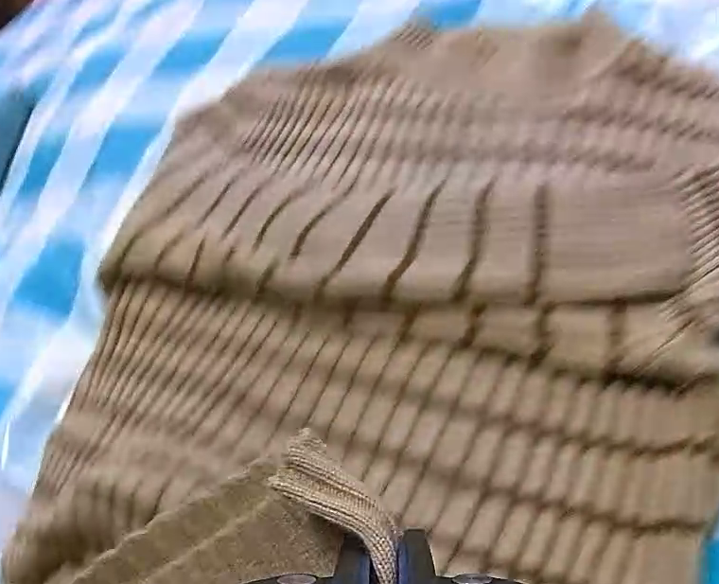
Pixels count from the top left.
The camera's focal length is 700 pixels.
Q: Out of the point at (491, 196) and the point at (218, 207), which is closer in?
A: The point at (491, 196).
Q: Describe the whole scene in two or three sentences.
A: A tan knit garment lies spread over a blue and white cloth, with some folds across it. At the bottom edge, a dark gripper holds a bit of the knit fabric between its jaws. Much of the picture is slightly blurred.
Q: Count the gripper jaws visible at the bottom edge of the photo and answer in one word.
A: Two
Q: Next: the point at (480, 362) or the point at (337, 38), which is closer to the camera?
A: the point at (480, 362)
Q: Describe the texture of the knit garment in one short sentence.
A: It has a ribbed texture with many raised lines running along it.
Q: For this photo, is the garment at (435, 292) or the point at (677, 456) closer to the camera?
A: the point at (677, 456)
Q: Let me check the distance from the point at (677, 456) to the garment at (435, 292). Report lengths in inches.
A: Looks like 4.8 inches.
